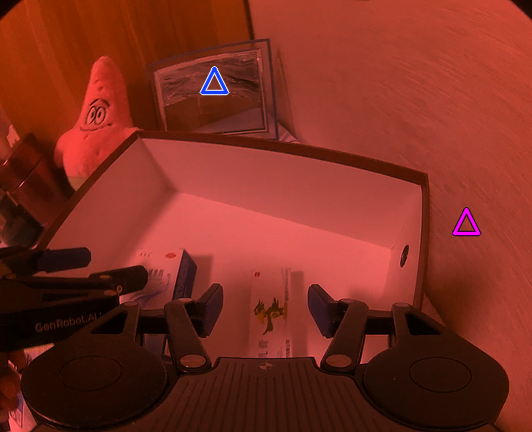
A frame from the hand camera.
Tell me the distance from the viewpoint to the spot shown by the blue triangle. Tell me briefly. 341 mm.
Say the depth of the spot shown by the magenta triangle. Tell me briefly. 152 mm or so.
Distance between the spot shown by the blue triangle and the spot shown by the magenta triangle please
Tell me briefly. roughly 384 mm
